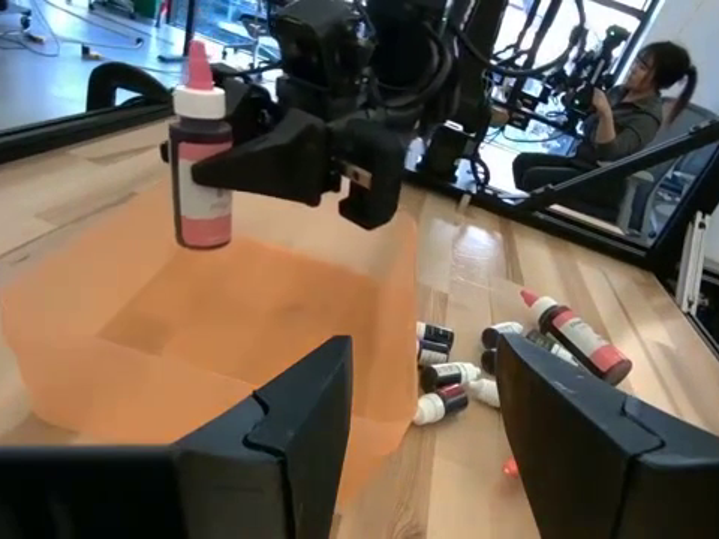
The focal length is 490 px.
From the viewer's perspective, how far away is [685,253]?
0.655m

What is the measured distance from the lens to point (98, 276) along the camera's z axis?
283 millimetres

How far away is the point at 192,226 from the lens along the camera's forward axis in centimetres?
30.1

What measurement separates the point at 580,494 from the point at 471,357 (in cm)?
32.5

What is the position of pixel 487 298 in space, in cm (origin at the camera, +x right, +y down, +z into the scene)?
(12.9, 2.9, 48.2)

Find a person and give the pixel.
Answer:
[634, 90]

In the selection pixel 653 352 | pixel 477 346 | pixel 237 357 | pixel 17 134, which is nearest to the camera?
pixel 237 357

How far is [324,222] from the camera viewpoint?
467 millimetres

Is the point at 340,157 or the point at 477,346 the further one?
the point at 477,346

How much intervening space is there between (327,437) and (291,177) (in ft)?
0.812

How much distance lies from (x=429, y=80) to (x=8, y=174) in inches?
13.93

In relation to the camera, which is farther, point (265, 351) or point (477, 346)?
point (477, 346)

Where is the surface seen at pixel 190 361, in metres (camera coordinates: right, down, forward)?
(-0.101, 0.056, 0.298)

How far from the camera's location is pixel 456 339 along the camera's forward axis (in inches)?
15.88

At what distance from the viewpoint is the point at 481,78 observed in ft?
2.021

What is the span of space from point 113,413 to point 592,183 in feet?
2.298

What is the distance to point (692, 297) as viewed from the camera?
624 millimetres

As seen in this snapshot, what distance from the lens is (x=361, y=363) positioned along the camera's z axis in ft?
1.121
